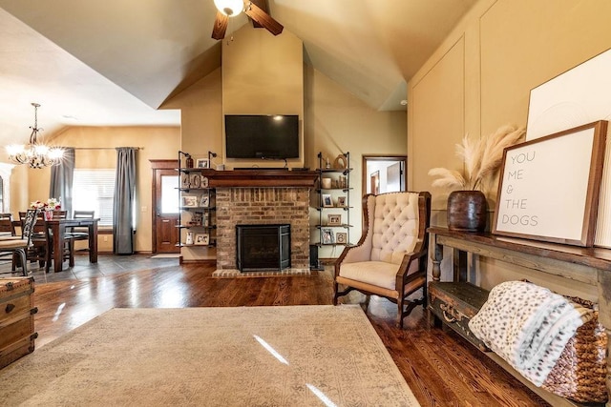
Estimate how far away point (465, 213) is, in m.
1.943
